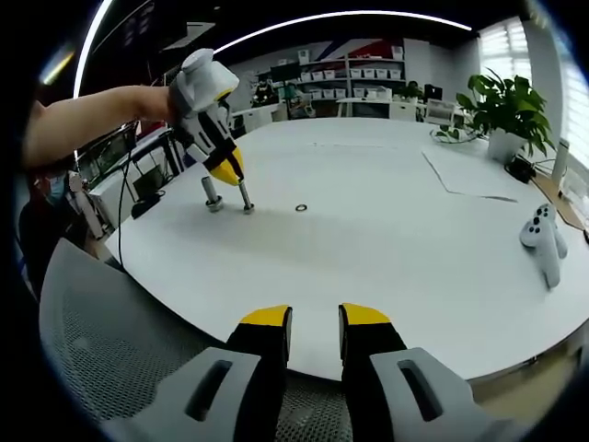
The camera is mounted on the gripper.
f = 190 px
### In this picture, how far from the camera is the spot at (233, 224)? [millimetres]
The spot at (233, 224) sits about 310 millimetres away.

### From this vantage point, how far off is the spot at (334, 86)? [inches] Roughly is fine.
About 168 inches from the camera.

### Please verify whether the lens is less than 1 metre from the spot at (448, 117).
no

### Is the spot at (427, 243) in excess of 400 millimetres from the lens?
no

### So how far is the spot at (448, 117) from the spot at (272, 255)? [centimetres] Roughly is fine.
Around 334 centimetres.

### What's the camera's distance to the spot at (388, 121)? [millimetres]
903 millimetres.

